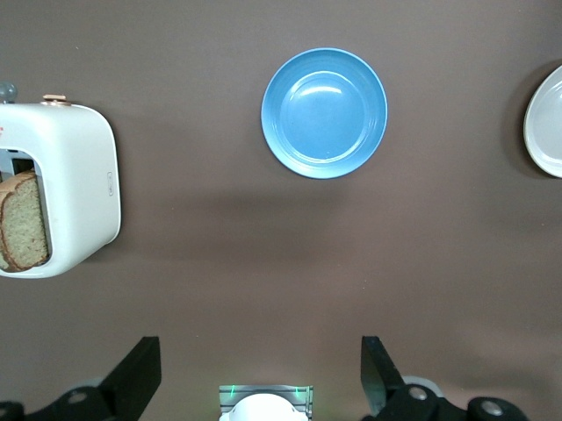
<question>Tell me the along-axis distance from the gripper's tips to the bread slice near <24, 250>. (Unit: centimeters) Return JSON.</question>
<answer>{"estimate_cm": 23.2}</answer>
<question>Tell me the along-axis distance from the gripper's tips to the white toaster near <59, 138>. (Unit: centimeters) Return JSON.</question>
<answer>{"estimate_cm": 26.5}</answer>
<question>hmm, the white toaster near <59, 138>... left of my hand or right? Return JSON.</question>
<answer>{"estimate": "left"}</answer>
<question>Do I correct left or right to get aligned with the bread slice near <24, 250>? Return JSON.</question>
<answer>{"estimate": "left"}</answer>
